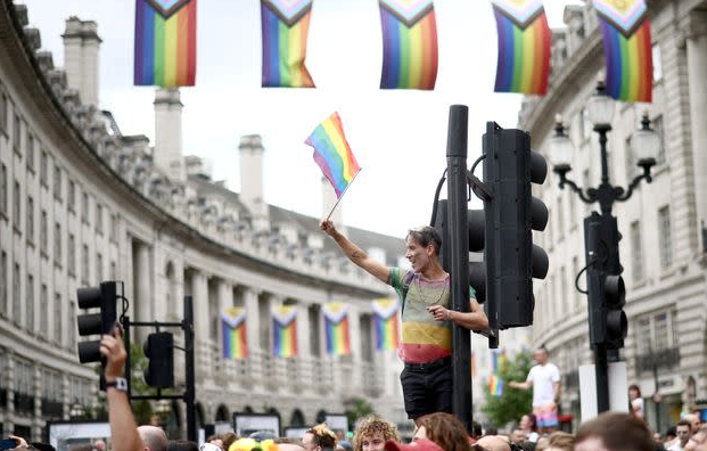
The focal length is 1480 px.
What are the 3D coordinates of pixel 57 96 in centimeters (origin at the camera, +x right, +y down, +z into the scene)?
(-1218, -532, 6125)

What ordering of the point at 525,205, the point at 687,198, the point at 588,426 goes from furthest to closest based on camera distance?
the point at 687,198 → the point at 525,205 → the point at 588,426

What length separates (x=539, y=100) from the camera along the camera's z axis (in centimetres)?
6877

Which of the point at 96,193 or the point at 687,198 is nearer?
the point at 687,198

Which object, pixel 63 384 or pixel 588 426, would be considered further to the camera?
pixel 63 384

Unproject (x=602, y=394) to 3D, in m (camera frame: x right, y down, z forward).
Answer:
(2.14, 1.45, 12.71)

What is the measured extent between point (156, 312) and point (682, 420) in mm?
61658

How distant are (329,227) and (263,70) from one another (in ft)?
39.8

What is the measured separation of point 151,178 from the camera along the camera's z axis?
79.8 m

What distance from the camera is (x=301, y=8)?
914 inches

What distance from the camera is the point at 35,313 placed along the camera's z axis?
5586 centimetres

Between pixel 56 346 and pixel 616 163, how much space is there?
75.7 feet

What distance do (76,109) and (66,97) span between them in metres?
1.62

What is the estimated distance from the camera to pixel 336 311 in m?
74.7

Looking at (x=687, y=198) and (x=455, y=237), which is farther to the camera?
(x=687, y=198)

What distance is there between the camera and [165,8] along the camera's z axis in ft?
75.9

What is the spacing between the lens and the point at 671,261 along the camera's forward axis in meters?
49.6

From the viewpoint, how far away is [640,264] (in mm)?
53191

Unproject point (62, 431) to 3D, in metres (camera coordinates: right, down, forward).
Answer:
(-4.92, 3.47, 25.10)

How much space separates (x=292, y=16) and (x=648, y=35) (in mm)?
7686

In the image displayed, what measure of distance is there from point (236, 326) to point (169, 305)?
42.9 ft

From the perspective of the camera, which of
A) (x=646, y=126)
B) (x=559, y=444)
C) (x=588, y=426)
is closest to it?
(x=588, y=426)

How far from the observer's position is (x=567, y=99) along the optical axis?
62.8 meters
